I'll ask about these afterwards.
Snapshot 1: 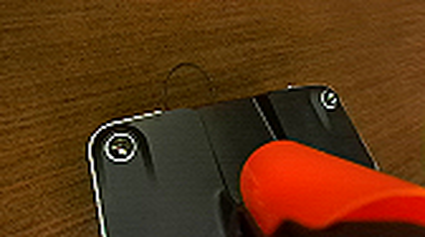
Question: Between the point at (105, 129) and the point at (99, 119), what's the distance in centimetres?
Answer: ~31.9 centimetres.

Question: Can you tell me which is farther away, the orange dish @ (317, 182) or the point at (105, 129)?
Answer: The point at (105, 129).

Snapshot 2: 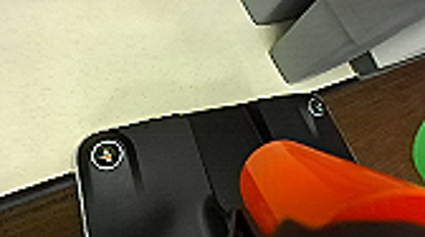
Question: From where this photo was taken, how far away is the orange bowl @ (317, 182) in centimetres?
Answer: ~10.3 centimetres.

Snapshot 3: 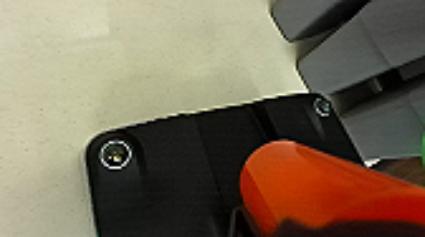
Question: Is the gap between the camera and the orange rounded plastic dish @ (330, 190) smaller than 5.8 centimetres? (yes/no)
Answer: No.

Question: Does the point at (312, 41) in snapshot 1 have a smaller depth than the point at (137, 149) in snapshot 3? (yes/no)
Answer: No.

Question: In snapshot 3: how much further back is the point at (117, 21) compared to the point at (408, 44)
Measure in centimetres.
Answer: ~12.6 centimetres.

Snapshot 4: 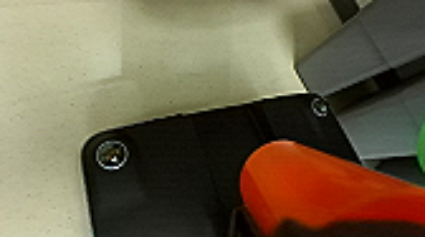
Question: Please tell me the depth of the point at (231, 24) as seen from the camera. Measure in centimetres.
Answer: ~102.1 centimetres.

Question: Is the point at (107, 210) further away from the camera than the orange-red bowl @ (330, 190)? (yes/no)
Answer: Yes.

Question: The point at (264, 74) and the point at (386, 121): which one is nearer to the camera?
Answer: The point at (386, 121).

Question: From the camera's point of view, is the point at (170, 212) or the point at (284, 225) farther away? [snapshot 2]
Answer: The point at (170, 212).

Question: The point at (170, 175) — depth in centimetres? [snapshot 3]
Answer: ~45.6 centimetres.

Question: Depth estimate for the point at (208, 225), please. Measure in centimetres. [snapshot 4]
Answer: ~43.2 centimetres.

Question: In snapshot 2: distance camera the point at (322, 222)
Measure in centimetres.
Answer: ~8.5 centimetres.

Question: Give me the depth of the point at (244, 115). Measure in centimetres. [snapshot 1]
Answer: ~59.5 centimetres.

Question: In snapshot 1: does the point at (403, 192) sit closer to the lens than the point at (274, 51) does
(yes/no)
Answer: Yes.

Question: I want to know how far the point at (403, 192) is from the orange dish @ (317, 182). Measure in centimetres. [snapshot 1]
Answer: ~3.4 centimetres.

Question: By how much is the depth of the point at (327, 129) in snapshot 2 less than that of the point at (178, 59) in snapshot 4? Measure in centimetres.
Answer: 25.4 centimetres.

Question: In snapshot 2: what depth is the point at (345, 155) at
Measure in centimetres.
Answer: ~61.8 centimetres.

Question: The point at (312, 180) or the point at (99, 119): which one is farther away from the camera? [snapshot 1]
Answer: The point at (99, 119).

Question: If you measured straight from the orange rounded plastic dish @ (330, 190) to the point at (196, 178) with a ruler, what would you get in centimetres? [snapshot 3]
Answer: ~36.9 centimetres.

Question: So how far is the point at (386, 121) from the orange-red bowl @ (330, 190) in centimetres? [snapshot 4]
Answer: ~87.5 centimetres.

